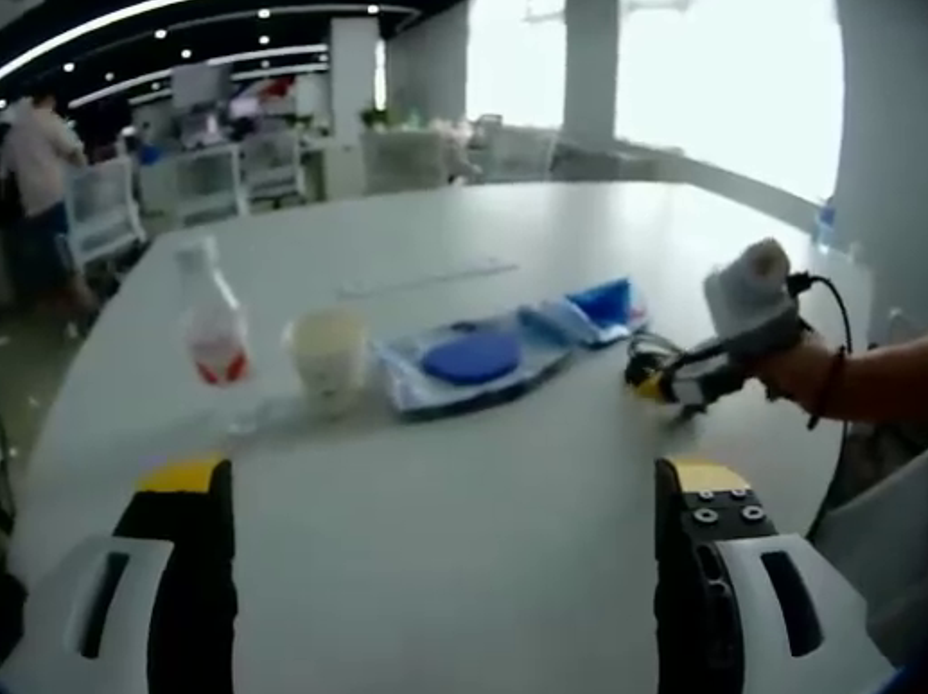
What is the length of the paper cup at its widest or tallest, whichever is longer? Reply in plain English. The maximum extent of the paper cup is roughly 3.6 in.
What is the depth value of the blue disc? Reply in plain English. The distance from the camera to the blue disc is 15.3 in.
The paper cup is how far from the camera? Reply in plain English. The distance between the camera and the paper cup comes out to 13.0 in.
